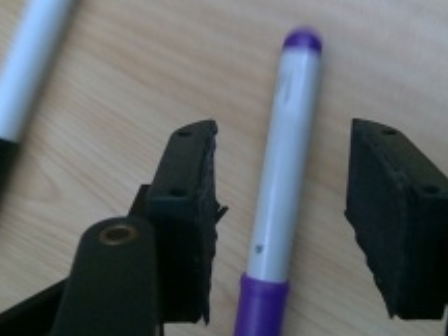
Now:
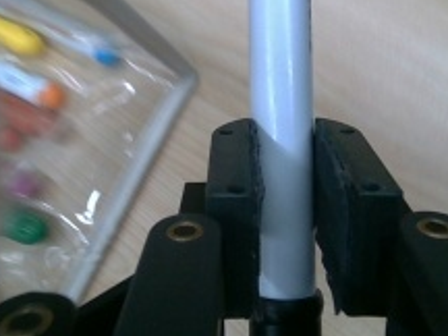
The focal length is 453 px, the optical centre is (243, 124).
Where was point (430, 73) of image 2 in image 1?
out of view
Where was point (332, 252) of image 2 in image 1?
on the gripper
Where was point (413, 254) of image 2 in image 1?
on the gripper
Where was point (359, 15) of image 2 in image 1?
out of view
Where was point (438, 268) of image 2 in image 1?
on the gripper
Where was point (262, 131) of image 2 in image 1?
moved
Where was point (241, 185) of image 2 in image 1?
on the gripper
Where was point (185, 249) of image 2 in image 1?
on the gripper
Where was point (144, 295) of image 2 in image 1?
on the gripper
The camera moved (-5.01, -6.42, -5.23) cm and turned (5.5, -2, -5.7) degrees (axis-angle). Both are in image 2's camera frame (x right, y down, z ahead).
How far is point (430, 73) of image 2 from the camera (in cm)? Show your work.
Match in image 1: out of view, so can't triangulate
Estimated depth ~ 24.4 cm
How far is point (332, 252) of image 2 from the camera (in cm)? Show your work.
Match in image 1: it moves with the camera, so can't triangulate
Estimated depth ~ 8.5 cm
